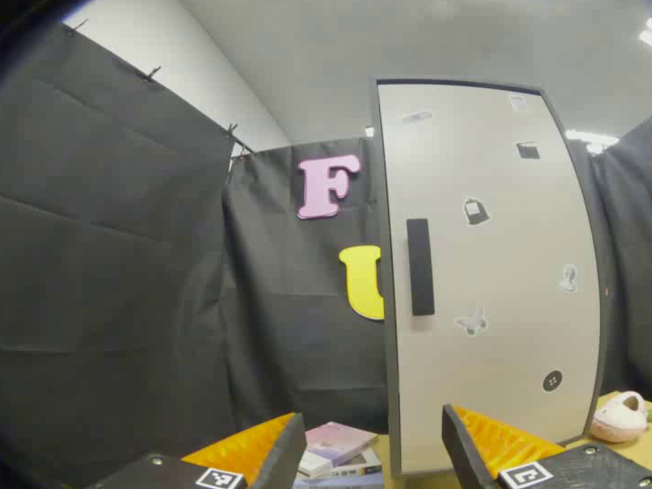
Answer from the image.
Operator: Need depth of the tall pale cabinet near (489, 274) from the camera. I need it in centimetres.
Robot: 37.2 centimetres.
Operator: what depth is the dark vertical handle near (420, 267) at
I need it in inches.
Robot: 15.0 inches.
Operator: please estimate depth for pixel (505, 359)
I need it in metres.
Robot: 0.335 metres.
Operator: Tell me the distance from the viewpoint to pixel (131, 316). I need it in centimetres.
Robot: 71.4 centimetres.
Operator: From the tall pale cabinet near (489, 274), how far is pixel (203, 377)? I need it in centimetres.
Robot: 99.2 centimetres.
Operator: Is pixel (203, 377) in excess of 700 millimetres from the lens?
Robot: Yes.
